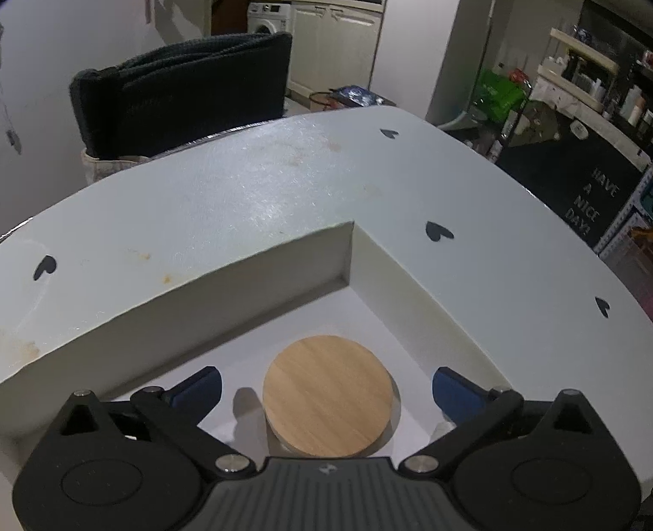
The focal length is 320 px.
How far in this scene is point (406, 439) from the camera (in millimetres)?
152

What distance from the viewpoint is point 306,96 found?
2.06 m

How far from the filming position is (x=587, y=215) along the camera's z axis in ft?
3.32

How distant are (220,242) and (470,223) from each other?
0.23m

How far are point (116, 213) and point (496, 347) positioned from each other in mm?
332

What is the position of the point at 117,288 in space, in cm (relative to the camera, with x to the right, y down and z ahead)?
(-15.0, 1.3, 19.5)

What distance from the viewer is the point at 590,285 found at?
0.26 metres

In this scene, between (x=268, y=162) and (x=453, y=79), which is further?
(x=453, y=79)

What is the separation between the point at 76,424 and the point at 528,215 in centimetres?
42.1

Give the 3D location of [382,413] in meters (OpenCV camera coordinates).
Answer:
(0.028, 0.072, 0.144)

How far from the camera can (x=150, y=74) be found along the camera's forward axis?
1.139ft

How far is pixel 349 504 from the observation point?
4.6 cm

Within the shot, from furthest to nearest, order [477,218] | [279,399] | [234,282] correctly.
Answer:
[477,218] > [234,282] > [279,399]

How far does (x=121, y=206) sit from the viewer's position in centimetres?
24.9

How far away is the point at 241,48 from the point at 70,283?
1.389 feet

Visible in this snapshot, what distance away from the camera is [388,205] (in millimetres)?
287

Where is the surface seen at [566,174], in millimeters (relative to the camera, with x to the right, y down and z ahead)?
(1016, -416, 1048)

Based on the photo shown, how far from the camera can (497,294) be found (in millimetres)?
232

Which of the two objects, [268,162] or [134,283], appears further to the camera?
[268,162]

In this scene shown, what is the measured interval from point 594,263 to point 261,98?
563 mm

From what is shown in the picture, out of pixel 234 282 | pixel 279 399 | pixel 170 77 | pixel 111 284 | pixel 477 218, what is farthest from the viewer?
pixel 170 77

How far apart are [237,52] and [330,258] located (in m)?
0.42

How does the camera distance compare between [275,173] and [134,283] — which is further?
[275,173]
